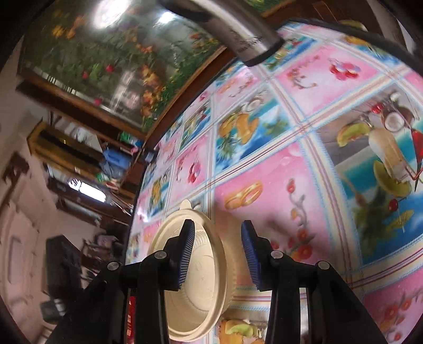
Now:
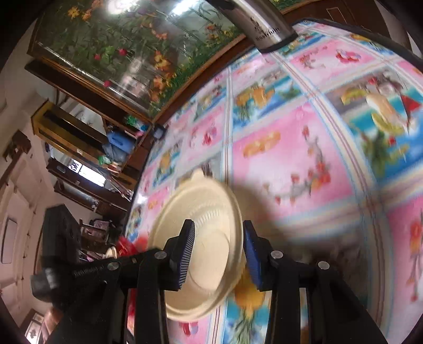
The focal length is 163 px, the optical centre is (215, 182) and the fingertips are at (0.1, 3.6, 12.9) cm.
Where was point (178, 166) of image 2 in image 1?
[167, 201]
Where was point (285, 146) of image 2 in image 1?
[267, 202]
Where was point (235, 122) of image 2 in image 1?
[218, 159]
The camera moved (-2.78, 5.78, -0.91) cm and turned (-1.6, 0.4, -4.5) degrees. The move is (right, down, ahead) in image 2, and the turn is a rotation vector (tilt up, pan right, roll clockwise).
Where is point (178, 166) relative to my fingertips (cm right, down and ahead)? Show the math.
In image 1: (167, 201)
Lens distortion: small
Corrected for the turn = (167, 201) rotated by (1.6, -0.4, 4.5) degrees = (165, 193)
Shift in y = 193 − 166 = 27 px
Pixels from centre = 193 − 182 = 11 px
Depth = (focal length × move down − pixels from centre × move ahead) ÷ shift = (163 × 5.78 − 11 × (-0.91)) ÷ 27 = (942.14 − (-10.01)) ÷ 27 = 952.15 ÷ 27 = 35.3 cm
Right of the camera ≈ -8.3 cm
Down from the camera ≈ -3.5 cm
Offset = (right, down, depth) − fingertips = (-8.3, -3.5, 35.3) − (0.1, 3.6, 12.9) = (-8.4, -7.1, 22.4) cm
Between the fingers? no
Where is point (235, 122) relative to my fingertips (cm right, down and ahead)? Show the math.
In image 1: (218, 159)
Lens distortion: too large to triangulate
Estimated depth ≈ 25.6 cm
Right of the camera ≈ 3.3 cm
Down from the camera ≈ -9.9 cm
Offset = (right, down, depth) − fingertips = (3.3, -9.9, 25.6) − (0.1, 3.6, 12.9) = (3.2, -13.5, 12.7) cm
Between the fingers? no
